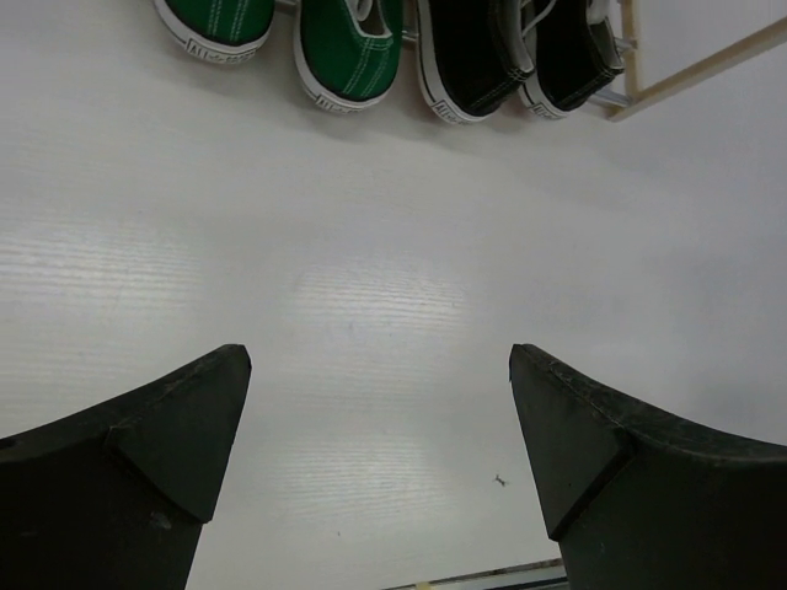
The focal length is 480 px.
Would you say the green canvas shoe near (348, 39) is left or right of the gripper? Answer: Left
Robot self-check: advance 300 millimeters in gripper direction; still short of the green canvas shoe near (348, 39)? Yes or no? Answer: No
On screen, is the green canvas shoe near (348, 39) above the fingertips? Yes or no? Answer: Yes
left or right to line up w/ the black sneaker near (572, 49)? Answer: Right
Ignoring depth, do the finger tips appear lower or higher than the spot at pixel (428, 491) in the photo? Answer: Higher
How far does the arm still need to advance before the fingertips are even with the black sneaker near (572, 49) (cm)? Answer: About 28.4 centimeters
